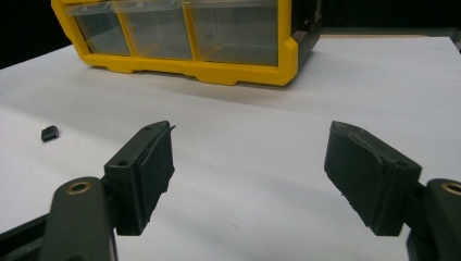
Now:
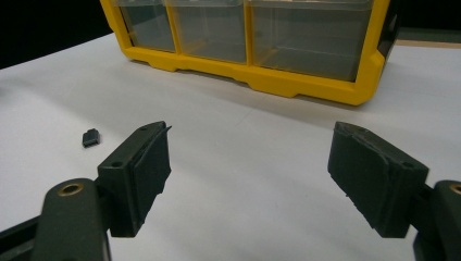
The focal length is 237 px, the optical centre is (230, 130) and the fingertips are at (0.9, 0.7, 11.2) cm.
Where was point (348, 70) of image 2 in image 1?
[274, 57]
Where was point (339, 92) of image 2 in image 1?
[268, 76]
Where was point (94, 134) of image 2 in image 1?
[52, 130]
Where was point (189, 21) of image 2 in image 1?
[142, 26]
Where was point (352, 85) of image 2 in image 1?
[277, 68]
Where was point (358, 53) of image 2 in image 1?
[277, 41]
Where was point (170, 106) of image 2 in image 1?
[126, 101]
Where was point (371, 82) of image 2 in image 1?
[289, 63]
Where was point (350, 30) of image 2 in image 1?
[274, 26]
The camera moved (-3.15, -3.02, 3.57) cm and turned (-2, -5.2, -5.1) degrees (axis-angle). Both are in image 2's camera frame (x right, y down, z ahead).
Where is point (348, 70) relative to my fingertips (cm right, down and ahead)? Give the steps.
Match in image 1: (274, 57)
Lens distortion: small
Without the rotation = (274, 57) rotated by (2, 5.2, 5.1) degrees = (304, 51)
Disparity in x = 304 − 348 = -44 px
Pixels from centre = 304 − 230 = 74 px
Depth = (focal length × move right − pixels from centre × move ahead) / disparity = (237 × (-3.15) − 74 × 3.57) / (-44) = (-746.55 − 264.18) / (-44) = -1010.73 / (-44) = 23.0 cm
Right of the camera ≈ 11.6 cm
Down from the camera ≈ -5.9 cm
From the fingertips = (right, down, depth) − fingertips = (11.6, -5.9, 23.0) − (0.9, 0.7, 11.2) = (10.7, -6.6, 11.8) cm
Between the fingers? no
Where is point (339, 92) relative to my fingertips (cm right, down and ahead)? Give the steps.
Match in image 1: (268, 76)
Lens distortion: small
Without the rotation = (268, 76) rotated by (2, 5.2, 5.1) degrees = (296, 71)
Disparity in x = 296 − 339 = -43 px
Pixels from centre = 296 − 230 = 66 px
Depth = (focal length × move right − pixels from centre × move ahead) / disparity = (237 × (-3.15) − 66 × 3.57) / (-43) = (-746.55 − 235.62) / (-43) = -982.17 / (-43) = 22.8 cm
Right of the camera ≈ 10.7 cm
Down from the camera ≈ -3.6 cm
From the fingertips = (right, down, depth) − fingertips = (10.7, -3.6, 22.8) − (0.9, 0.7, 11.2) = (9.8, -4.3, 11.6) cm
Between the fingers? no
